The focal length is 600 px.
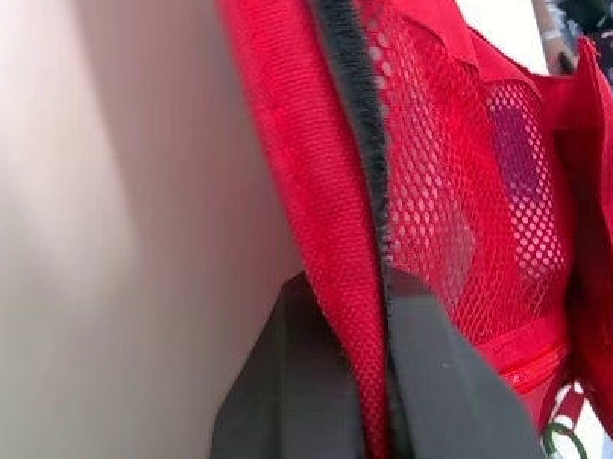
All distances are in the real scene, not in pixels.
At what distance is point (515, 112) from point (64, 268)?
153 millimetres

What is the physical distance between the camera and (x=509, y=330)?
169 mm

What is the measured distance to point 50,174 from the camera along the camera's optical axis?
8.4 cm

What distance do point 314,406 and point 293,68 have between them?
3.8 centimetres

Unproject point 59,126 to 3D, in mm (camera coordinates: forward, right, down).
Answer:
(87, -36, -15)

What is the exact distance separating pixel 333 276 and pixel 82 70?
0.054 meters

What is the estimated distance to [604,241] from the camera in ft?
0.647

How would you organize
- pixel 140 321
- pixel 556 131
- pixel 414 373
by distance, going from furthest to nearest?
pixel 556 131
pixel 140 321
pixel 414 373

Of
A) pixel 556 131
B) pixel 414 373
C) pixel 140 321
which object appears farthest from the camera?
pixel 556 131

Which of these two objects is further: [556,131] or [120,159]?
[556,131]

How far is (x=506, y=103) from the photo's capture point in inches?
7.46

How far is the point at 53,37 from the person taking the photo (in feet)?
0.293

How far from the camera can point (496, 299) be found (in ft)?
0.534

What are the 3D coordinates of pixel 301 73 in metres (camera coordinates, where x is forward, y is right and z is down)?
(0.070, -0.001, -0.018)

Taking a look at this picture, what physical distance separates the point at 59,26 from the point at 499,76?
14.6cm

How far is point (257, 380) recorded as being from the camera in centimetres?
6.7

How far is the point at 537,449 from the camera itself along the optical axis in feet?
0.201

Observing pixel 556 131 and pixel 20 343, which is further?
pixel 556 131

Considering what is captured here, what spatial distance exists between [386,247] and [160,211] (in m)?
0.041

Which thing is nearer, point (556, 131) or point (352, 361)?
point (352, 361)

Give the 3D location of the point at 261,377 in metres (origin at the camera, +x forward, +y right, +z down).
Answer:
(0.067, -0.005, 0.017)

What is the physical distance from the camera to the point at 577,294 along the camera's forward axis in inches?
8.10
